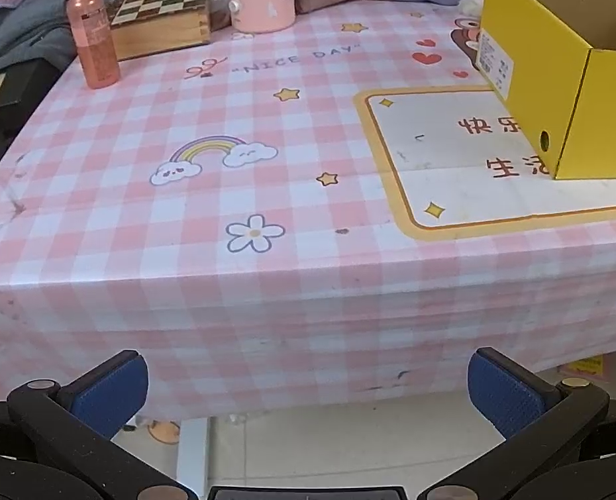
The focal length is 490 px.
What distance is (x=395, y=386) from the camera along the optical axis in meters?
0.42

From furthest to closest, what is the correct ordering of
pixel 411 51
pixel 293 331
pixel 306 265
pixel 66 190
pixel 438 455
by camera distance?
1. pixel 438 455
2. pixel 411 51
3. pixel 66 190
4. pixel 293 331
5. pixel 306 265

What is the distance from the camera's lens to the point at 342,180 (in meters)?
0.37

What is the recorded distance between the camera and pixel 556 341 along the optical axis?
388 mm

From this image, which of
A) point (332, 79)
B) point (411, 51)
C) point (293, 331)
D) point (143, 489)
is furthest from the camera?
point (411, 51)

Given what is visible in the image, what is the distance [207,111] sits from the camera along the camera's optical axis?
453mm

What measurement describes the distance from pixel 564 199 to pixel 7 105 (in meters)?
0.60

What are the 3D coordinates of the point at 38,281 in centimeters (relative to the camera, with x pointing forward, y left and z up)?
(31.0, 18.9, -2.3)

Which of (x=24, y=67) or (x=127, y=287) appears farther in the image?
(x=24, y=67)

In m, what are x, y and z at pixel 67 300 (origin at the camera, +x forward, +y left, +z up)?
(0.319, 0.169, -0.037)

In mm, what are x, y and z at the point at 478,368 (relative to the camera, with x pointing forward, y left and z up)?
(129, -47, -33)

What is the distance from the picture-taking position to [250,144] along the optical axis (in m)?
0.41

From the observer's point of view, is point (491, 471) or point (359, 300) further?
point (359, 300)

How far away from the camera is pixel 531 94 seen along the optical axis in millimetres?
380

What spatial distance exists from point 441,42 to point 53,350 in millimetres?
536

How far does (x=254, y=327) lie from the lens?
1.123ft

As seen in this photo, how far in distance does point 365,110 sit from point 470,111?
3.95 inches

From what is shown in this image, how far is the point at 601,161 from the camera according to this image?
1.136 ft

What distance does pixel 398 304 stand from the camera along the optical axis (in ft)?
1.09

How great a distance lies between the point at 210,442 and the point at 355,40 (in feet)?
2.70

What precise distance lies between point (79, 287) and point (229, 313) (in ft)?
0.35

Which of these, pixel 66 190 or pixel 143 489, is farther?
pixel 66 190

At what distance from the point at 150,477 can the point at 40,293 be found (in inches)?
11.79
